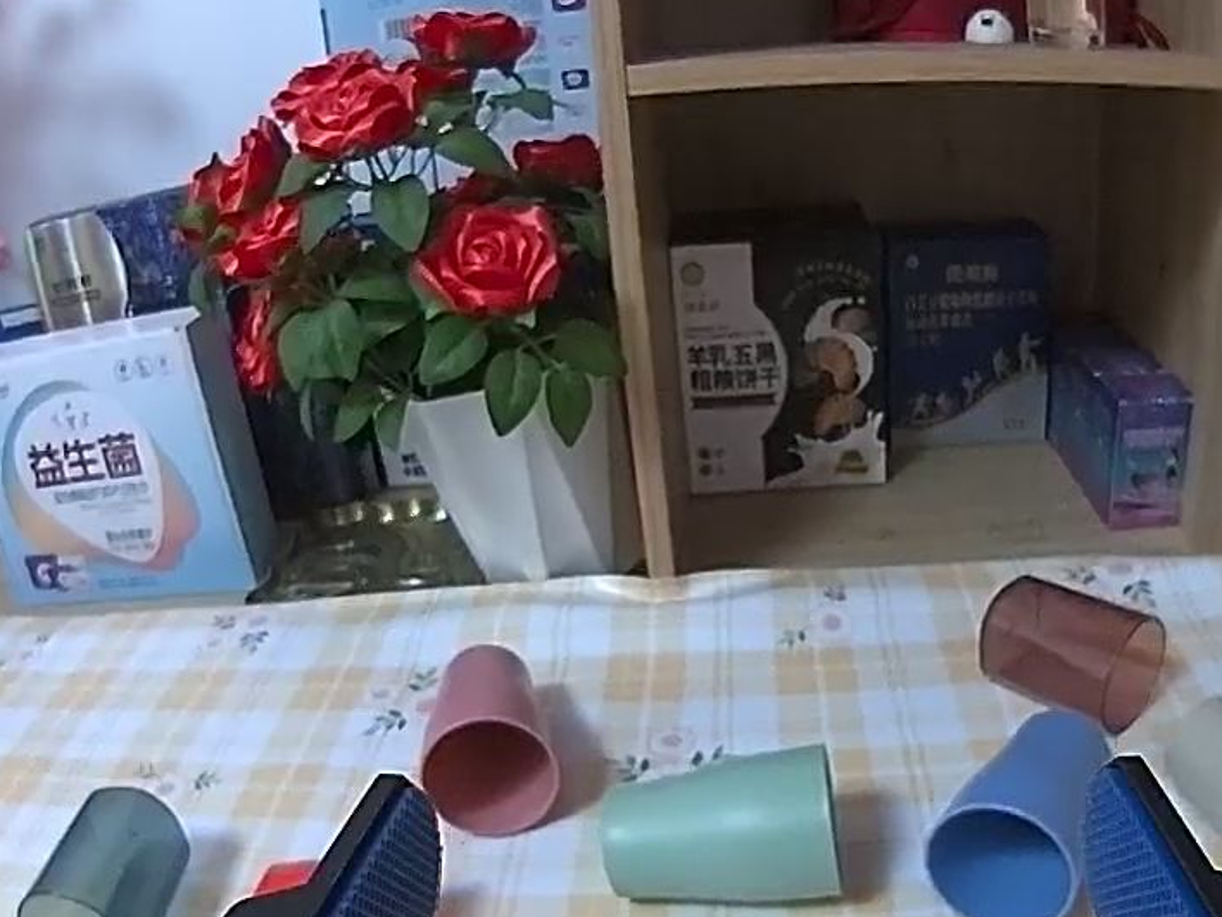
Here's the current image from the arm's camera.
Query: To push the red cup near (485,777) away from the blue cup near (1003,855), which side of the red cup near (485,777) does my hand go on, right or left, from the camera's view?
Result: Right
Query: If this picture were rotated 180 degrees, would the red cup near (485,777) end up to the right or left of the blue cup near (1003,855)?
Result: Right
